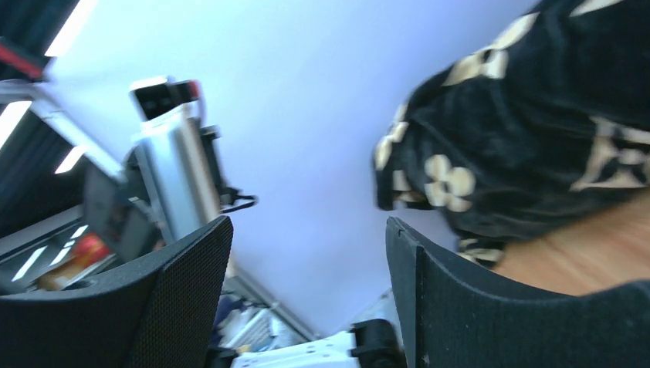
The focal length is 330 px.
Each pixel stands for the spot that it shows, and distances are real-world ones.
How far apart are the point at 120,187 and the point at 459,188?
622mm

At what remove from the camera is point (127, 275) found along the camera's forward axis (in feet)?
0.267

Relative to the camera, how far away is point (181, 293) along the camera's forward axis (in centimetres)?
9.4

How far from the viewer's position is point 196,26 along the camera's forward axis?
672 millimetres

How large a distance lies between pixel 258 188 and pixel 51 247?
4511 mm

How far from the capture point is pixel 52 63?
714 millimetres

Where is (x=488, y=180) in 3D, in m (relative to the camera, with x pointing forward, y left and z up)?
(0.507, -0.249, 0.005)

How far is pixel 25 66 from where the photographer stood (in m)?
0.685

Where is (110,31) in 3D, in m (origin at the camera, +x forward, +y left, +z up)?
(0.684, 0.450, 0.321)

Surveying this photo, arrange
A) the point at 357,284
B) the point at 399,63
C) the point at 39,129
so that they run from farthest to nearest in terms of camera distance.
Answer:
the point at 39,129 > the point at 357,284 > the point at 399,63

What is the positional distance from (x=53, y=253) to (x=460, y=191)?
16.030 feet

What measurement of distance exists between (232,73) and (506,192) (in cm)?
56.5

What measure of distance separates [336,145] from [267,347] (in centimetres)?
54.9

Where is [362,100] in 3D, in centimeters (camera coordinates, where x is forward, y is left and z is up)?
(69.6, -7.8, 17.5)

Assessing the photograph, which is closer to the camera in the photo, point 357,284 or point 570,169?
point 570,169

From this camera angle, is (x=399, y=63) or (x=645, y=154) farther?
(x=399, y=63)

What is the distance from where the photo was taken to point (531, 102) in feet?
1.495

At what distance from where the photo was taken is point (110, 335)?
63mm

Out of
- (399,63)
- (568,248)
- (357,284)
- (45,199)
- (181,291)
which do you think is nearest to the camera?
(181,291)

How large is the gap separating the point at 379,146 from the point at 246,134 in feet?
0.968

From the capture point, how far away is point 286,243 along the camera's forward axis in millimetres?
803

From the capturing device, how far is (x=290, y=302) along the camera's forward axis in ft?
2.793

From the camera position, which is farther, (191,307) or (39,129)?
(39,129)
